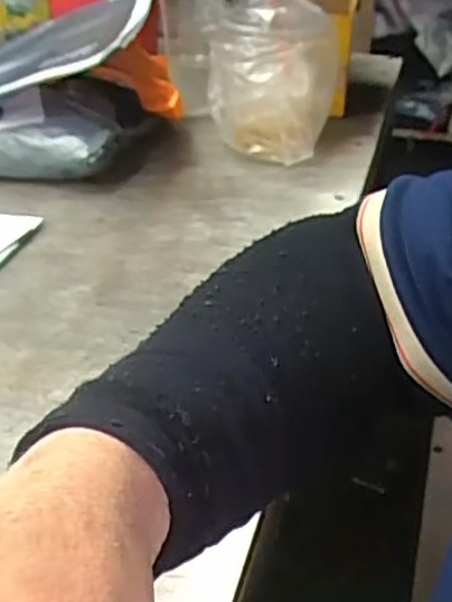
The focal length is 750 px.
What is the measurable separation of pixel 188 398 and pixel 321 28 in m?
0.634

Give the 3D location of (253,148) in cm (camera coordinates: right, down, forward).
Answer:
(2.9, -16.1, 80.0)

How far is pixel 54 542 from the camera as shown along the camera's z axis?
0.157 metres

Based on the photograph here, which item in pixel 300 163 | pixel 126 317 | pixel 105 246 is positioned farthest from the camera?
pixel 300 163

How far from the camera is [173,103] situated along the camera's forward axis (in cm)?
77.8

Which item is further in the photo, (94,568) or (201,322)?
(201,322)

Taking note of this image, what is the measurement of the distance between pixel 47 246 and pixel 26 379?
0.192 meters

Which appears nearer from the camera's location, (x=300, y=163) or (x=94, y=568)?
(x=94, y=568)

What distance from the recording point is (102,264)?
61.6cm

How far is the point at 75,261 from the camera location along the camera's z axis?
2.012 ft

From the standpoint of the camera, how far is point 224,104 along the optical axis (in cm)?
80.6

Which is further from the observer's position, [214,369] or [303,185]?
[303,185]

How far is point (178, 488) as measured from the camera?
0.667ft

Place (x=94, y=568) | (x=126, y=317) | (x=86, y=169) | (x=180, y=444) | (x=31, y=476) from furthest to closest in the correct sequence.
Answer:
(x=86, y=169) → (x=126, y=317) → (x=180, y=444) → (x=31, y=476) → (x=94, y=568)

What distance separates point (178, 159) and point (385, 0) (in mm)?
2021

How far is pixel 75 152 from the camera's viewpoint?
0.716 meters

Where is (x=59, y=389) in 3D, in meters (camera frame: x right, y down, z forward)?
(-0.099, 0.053, 0.454)

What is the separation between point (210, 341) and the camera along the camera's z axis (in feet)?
0.844

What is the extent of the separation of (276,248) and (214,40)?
50.6 cm

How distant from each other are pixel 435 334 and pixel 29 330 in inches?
12.07

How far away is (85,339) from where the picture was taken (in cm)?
50.4

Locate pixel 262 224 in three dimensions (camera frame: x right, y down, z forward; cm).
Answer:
(3.3, -6.9, 68.1)

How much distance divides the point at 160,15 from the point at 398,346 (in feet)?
2.223
